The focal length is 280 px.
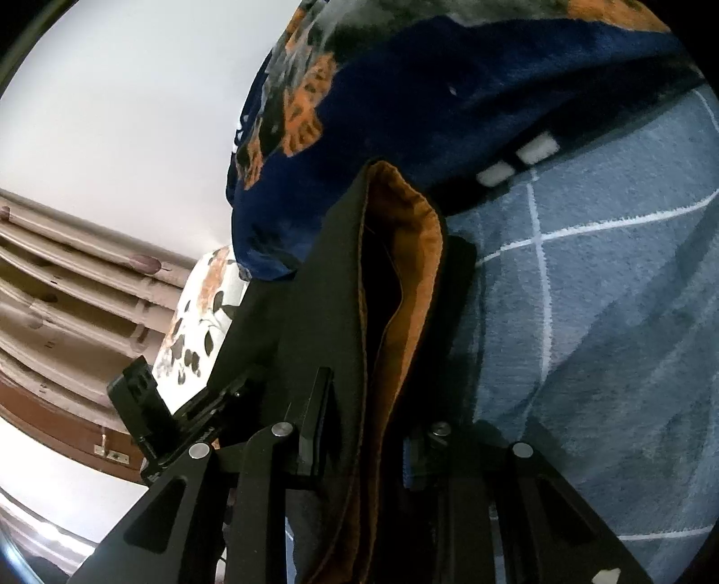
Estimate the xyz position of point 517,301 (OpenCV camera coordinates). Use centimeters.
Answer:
(6.8, -0.2, 10.4)

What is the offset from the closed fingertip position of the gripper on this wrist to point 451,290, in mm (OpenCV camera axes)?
(47, -44, 9)

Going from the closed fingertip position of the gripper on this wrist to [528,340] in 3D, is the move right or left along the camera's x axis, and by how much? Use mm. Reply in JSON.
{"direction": "right", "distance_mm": 67}

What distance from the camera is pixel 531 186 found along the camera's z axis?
0.106 m

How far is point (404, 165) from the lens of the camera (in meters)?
0.131

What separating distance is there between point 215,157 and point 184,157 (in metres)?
0.098

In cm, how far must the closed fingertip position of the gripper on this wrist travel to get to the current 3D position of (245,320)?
20.8

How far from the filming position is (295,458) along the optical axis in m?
0.072

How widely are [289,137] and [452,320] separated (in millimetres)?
153

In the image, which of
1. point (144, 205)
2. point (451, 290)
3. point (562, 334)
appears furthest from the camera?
point (144, 205)

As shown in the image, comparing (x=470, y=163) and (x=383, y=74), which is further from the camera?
(x=470, y=163)

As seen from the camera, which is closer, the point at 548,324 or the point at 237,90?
the point at 548,324

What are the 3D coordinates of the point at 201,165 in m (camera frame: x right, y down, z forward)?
(-0.398, -0.355, 0.559)

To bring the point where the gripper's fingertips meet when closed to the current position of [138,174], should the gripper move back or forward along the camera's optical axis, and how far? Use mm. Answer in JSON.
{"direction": "forward", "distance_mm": 434}

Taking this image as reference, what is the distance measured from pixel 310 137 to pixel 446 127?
8.2 centimetres

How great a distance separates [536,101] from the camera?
73mm

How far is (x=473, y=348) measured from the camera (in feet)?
0.384

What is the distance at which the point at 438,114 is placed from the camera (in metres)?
0.100

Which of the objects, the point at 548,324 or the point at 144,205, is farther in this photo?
the point at 144,205

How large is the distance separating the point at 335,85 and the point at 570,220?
0.422 ft

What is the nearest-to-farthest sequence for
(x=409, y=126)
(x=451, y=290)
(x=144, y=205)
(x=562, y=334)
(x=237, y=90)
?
(x=562, y=334) < (x=409, y=126) < (x=451, y=290) < (x=237, y=90) < (x=144, y=205)

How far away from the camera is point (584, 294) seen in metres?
0.078

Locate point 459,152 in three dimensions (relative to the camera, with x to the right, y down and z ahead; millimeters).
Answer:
(49, -74, 112)

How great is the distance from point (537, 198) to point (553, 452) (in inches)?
4.29

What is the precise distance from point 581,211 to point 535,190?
2.8 cm

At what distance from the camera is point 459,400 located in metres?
0.115

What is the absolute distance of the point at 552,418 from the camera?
0.077 meters
